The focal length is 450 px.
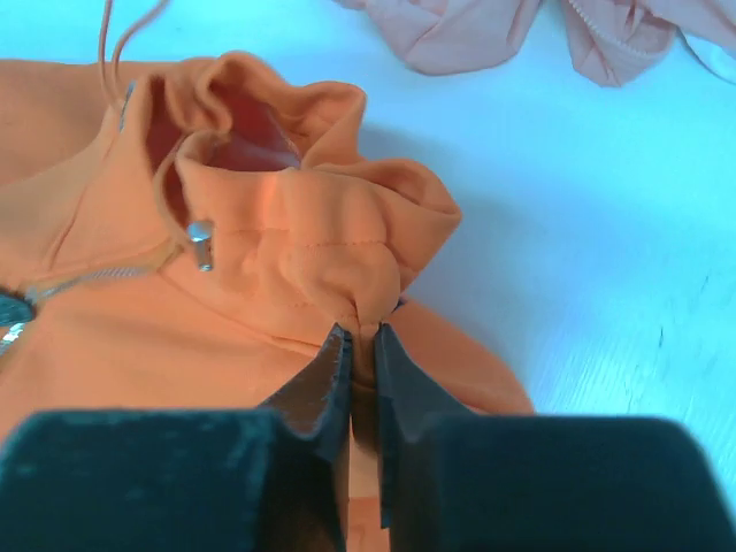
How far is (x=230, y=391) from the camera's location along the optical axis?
0.722 feet

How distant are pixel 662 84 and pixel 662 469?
1.081ft

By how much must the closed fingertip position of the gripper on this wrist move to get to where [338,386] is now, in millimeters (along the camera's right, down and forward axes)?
(-5, 4, -58)

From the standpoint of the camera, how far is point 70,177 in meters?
0.26

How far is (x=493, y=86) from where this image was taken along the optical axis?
313 millimetres

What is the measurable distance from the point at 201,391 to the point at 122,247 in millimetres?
87

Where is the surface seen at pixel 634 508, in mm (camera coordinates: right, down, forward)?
(18, 16, 30)

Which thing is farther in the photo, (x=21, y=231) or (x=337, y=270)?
(x=21, y=231)

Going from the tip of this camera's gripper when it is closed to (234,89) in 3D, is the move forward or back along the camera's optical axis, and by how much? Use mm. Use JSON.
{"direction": "forward", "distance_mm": 43}

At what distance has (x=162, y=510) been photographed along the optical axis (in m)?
0.03

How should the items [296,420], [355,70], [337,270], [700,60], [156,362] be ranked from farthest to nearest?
1. [355,70]
2. [700,60]
3. [156,362]
4. [337,270]
5. [296,420]

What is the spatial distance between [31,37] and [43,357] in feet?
1.30

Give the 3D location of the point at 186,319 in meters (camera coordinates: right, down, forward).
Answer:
(-0.095, 0.021, 0.231)

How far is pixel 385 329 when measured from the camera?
13.4cm

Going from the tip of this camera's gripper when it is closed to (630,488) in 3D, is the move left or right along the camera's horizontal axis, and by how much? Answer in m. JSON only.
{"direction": "right", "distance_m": 0.020}

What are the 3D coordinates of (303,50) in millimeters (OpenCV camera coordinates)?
(-54, -187, 363)

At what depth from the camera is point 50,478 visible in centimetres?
3.1

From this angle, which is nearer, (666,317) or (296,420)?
(296,420)

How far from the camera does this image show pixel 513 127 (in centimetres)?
30.8

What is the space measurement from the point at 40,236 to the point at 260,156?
0.489ft

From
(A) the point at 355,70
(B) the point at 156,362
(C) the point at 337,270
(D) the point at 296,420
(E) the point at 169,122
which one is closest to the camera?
(D) the point at 296,420

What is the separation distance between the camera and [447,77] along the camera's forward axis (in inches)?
12.75

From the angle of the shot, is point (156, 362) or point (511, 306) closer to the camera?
point (156, 362)

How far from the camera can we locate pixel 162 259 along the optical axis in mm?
229

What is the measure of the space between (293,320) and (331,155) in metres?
0.07

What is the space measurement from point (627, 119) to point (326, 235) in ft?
0.81

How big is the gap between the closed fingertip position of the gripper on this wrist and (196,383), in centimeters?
12.3
